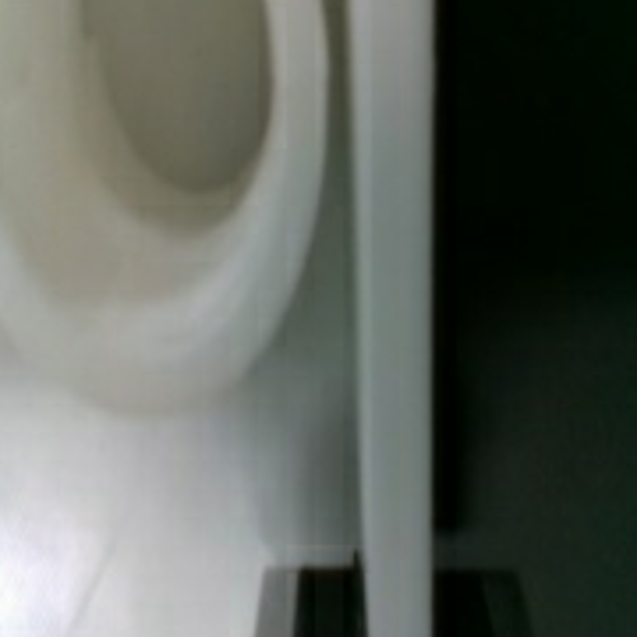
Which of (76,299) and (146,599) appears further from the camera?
(146,599)

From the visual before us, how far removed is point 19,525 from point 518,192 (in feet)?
0.271

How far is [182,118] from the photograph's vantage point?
0.253 ft

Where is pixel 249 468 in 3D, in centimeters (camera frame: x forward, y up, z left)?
(8.0, -1.2, 1.0)

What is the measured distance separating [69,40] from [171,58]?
0.48 inches

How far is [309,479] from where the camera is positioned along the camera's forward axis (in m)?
0.076

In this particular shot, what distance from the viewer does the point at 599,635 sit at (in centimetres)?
9.7

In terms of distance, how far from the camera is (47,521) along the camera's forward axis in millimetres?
92

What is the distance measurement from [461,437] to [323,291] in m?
0.029

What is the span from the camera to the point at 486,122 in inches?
2.98

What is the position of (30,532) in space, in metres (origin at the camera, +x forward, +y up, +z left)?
(0.092, -0.019, 0.046)

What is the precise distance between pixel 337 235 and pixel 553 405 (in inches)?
1.65

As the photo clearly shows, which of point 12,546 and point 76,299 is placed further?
point 12,546

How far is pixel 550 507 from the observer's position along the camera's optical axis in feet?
0.300

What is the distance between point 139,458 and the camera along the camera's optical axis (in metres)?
0.089

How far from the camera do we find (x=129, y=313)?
0.063 m

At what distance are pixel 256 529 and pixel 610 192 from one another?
0.191 ft

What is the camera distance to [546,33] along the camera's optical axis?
0.076 meters

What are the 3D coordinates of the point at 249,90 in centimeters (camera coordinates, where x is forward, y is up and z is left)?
(7.6, 1.7, 0.9)

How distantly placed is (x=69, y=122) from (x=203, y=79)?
1.7 cm
